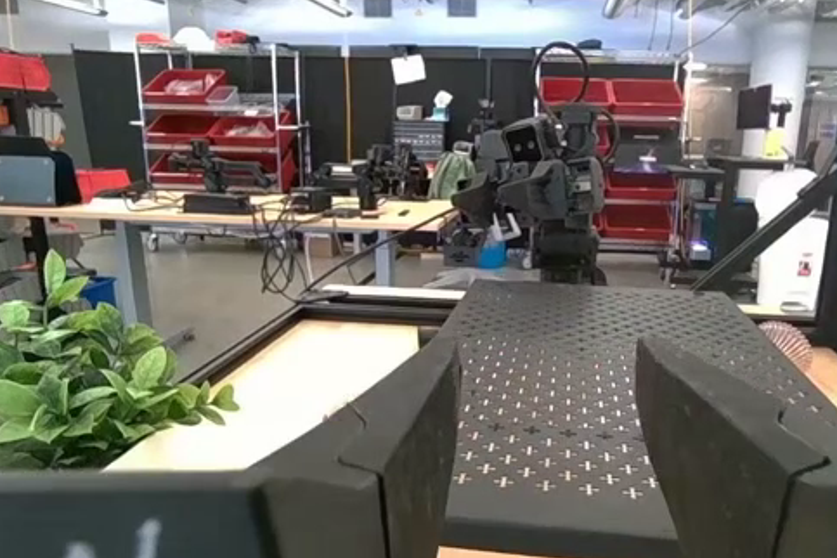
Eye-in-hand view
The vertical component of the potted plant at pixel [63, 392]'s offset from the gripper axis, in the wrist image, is 11 cm down.
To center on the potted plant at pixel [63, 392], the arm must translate left.
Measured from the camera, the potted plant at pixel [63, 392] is 29 cm away.
